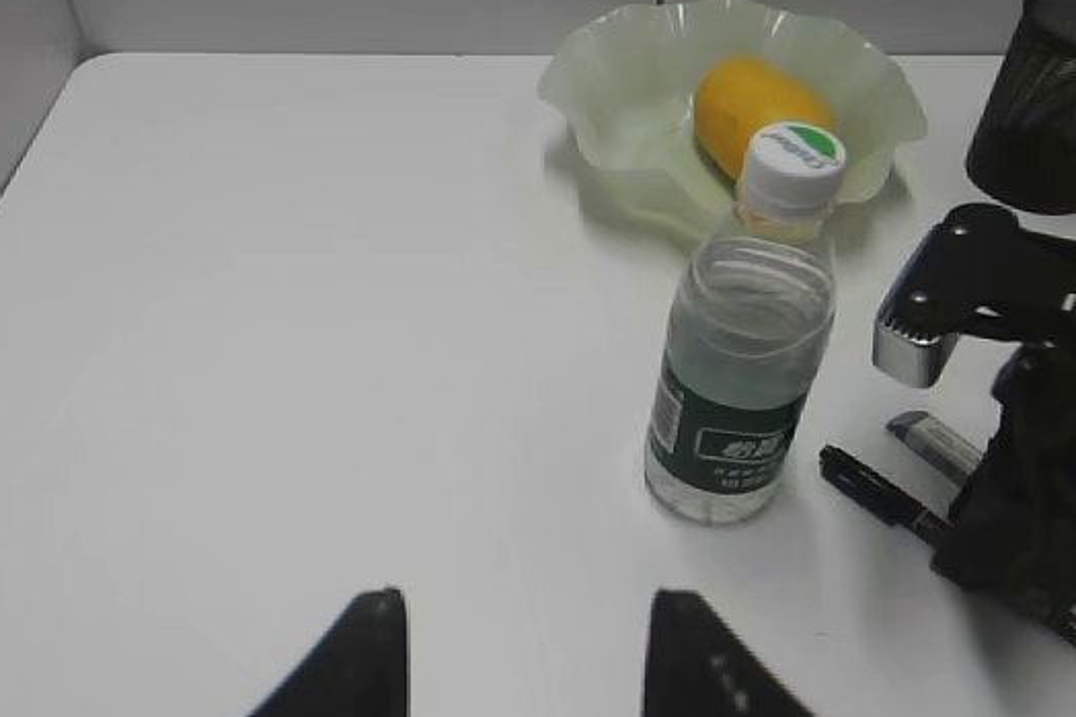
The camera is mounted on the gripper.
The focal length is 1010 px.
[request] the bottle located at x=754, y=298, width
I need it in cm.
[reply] Measured across, the bottle located at x=754, y=298 comes to 5.3 centimeters.
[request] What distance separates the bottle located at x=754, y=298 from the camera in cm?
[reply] The depth of the bottle located at x=754, y=298 is 33.4 centimeters.
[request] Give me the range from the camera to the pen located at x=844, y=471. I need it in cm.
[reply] Relative to the camera, the pen located at x=844, y=471 sits at a depth of 43.0 centimeters.
